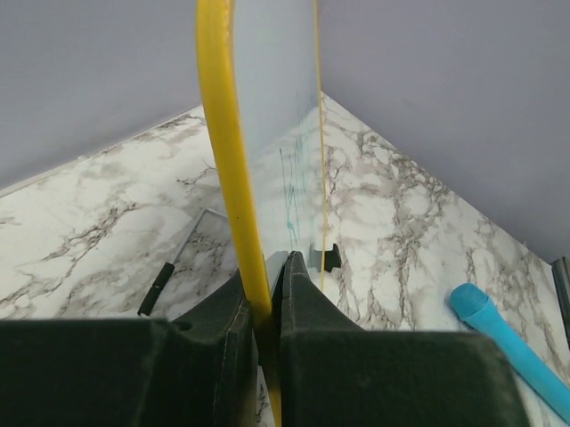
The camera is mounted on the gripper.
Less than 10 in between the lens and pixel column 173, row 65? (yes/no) No
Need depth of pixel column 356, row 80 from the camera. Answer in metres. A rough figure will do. 0.76 m
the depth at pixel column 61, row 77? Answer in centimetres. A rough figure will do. 29 cm
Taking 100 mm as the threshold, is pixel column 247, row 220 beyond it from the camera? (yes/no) No
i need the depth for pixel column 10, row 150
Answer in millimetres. 299 mm
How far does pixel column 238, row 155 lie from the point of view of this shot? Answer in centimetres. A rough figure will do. 8 cm
